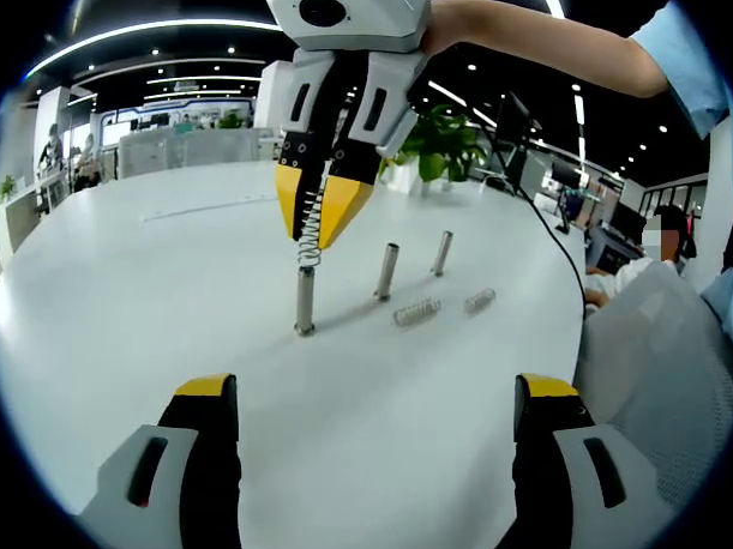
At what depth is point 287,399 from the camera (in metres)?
0.144

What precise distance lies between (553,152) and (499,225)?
591.7cm

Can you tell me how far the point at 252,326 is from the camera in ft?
0.631

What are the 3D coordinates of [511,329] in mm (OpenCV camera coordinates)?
(161, 62, 245)

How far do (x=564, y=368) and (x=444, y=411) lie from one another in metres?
0.159

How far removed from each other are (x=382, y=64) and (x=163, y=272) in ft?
0.949

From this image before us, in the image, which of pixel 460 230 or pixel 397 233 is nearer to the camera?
pixel 397 233

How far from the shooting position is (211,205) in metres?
0.415

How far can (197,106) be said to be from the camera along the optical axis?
395.4 centimetres

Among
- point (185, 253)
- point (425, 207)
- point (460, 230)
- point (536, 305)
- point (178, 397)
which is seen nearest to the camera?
point (178, 397)

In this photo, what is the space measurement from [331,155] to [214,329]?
16.2 cm

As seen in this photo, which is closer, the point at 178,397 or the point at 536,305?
the point at 178,397

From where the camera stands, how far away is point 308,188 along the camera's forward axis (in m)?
0.144

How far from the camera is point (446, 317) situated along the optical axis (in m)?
0.248

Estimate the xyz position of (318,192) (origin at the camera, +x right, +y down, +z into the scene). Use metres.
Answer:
(-0.029, -0.050, 0.148)

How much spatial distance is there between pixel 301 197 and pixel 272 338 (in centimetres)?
11.2

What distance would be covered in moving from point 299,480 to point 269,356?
94 mm

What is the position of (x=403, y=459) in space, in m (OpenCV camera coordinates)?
(0.021, 0.110, 0.120)

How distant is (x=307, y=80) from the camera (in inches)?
4.56

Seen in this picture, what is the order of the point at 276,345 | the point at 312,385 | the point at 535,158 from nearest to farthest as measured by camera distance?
the point at 312,385, the point at 276,345, the point at 535,158

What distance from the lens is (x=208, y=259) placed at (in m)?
0.261

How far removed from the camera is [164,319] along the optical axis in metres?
0.170

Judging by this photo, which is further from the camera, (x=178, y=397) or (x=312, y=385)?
(x=312, y=385)
